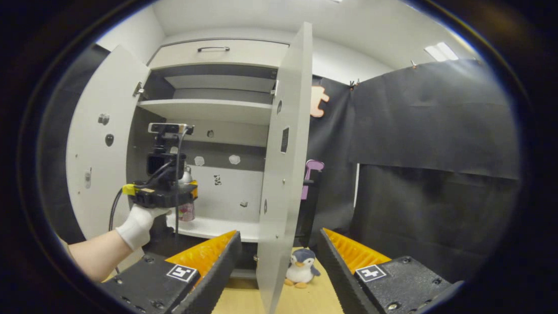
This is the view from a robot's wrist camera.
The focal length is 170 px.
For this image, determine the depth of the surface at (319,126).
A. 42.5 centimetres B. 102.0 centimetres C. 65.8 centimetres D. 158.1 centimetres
B
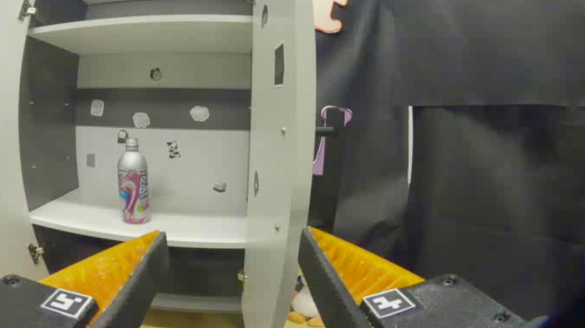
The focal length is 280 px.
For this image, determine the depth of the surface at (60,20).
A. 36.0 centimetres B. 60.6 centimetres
A
